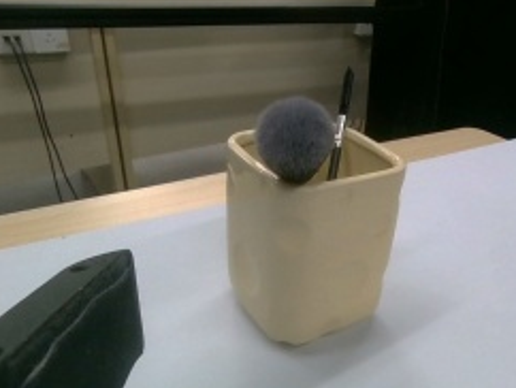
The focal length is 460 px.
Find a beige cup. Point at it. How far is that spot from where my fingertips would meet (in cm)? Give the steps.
Where the fingertips would meet: pixel (349, 267), depth ≈ 11.4 cm
Beige cup: pixel (310, 231), depth ≈ 22.6 cm
Ahead = object depth - fingertip depth = 22.6 - 11.4 = 11.2 cm
Right of the fingertips ≈ -0.9 cm
Down from the fingertips ≈ -1.0 cm
Straight-line distance = √(ahead² + right² + down²) = √(11.2² + (-0.9)² + (-1.0)²) = 11.3 cm
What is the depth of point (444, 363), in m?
0.28
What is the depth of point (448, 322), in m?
0.30
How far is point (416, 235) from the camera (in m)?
0.40
